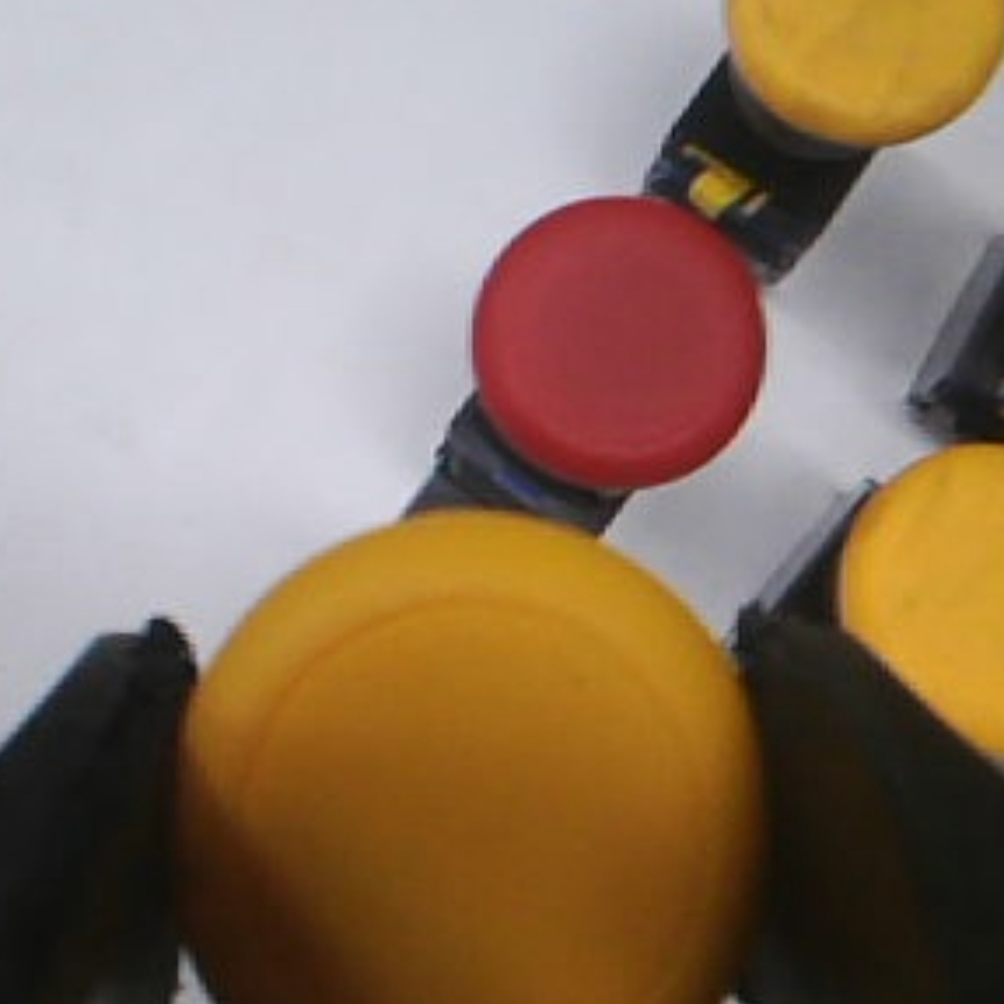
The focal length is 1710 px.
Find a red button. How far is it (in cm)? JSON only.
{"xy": [620, 323], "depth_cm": 21.9}
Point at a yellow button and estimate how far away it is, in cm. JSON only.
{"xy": [474, 816], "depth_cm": 10.9}
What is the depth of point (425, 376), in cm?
29.3
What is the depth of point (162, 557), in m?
0.285
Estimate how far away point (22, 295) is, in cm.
29.4
